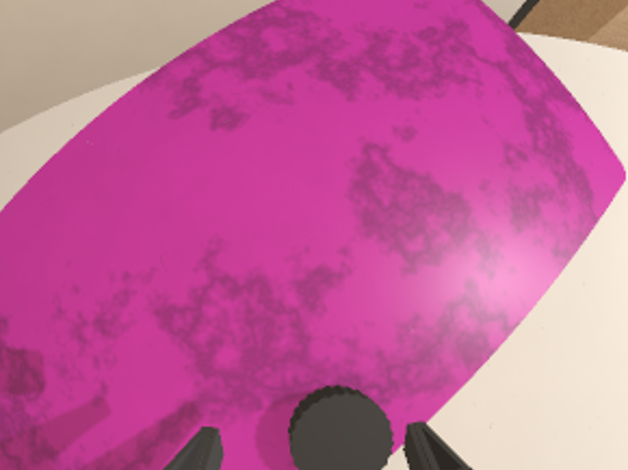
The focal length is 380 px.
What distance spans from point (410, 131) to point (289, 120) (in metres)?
0.084

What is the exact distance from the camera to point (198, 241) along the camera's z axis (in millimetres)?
227

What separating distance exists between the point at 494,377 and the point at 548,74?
0.276 metres

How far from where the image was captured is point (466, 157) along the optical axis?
0.259 metres

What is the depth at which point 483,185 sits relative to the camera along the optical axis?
25.6 cm

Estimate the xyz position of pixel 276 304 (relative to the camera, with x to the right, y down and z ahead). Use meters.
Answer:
(-0.023, 0.041, 0.223)

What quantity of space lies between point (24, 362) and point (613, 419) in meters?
0.463

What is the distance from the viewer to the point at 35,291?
20.9 centimetres

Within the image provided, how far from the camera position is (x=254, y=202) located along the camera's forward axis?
0.236m

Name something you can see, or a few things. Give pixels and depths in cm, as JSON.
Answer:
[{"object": "cap", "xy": [338, 438], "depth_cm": 18.2}]

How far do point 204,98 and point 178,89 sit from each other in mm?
22

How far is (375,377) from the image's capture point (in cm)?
21.9

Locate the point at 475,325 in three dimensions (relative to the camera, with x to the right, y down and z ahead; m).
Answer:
(0.107, 0.057, 0.232)

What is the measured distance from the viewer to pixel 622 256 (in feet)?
0.856

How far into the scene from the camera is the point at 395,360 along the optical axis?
0.222 m
